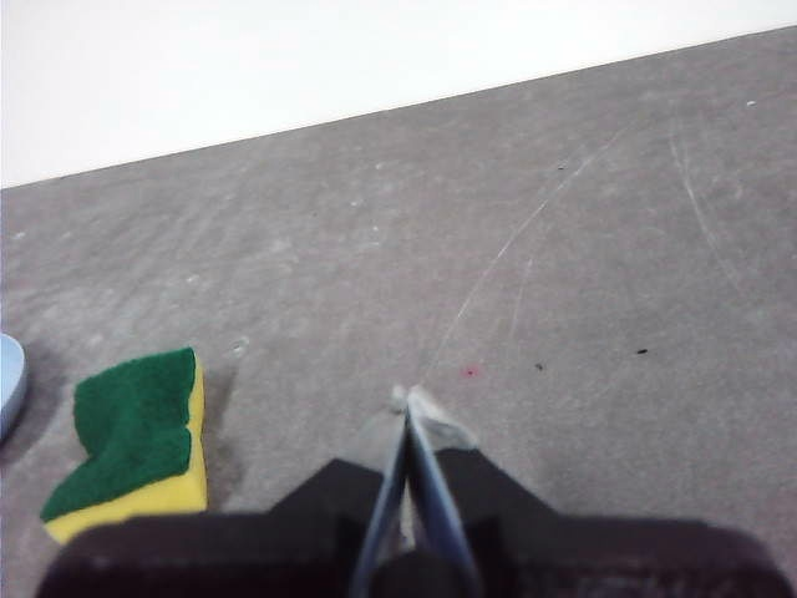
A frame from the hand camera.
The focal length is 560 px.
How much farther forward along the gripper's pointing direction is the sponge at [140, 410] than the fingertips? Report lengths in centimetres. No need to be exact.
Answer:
That'd be 13 cm.
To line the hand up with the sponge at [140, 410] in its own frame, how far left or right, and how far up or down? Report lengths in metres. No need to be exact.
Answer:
Shift 0.14 m left and 0.08 m down.
